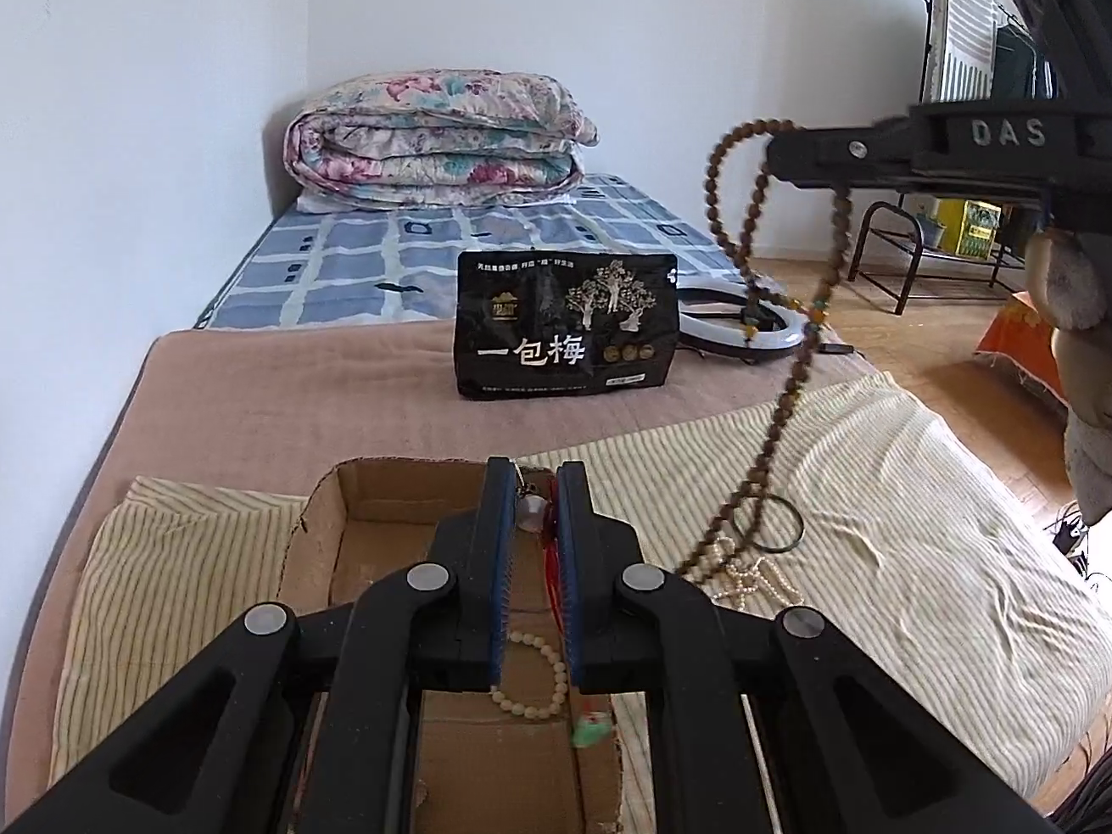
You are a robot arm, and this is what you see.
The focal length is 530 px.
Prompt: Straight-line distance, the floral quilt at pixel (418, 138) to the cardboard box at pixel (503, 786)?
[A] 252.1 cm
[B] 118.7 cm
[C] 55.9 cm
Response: [B] 118.7 cm

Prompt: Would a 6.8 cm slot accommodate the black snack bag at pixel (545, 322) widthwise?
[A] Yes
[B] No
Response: [B] No

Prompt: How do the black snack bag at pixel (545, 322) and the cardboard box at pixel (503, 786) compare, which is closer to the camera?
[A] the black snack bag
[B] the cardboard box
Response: [B] the cardboard box

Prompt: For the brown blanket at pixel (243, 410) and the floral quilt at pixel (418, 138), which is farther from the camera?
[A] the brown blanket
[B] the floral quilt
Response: [B] the floral quilt

